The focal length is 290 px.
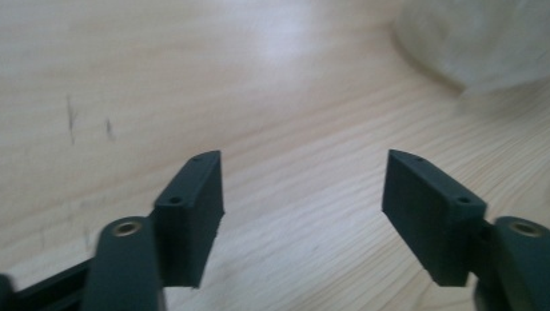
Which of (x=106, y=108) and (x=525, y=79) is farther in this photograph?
(x=525, y=79)

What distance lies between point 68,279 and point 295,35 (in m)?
0.25

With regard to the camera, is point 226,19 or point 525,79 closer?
point 525,79

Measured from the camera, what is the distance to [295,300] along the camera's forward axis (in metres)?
0.14

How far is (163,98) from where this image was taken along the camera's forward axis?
0.20m

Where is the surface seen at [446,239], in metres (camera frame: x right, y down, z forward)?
(0.044, 0.021, 0.073)

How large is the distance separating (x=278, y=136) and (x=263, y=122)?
0.02 meters

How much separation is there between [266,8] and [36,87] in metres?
0.20

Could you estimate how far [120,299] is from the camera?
0.05m

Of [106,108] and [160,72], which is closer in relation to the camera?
[106,108]

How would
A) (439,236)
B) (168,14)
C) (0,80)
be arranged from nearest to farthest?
(439,236) < (0,80) < (168,14)

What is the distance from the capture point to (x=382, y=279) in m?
0.15

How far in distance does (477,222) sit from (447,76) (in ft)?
0.68

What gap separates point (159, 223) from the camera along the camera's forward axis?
0.227 ft

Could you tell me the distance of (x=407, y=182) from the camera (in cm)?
9.0

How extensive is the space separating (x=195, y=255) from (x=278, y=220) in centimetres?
9.6

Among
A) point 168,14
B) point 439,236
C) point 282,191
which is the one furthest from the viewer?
point 168,14

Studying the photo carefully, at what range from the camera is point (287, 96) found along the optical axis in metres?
0.22

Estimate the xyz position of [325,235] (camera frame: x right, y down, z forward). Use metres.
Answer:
(0.028, 0.045, 0.163)

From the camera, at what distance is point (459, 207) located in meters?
0.07

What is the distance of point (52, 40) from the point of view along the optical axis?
0.22 meters

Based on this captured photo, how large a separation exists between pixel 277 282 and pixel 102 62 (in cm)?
20.0

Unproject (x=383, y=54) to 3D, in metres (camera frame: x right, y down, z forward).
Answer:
(0.099, -0.093, 0.264)
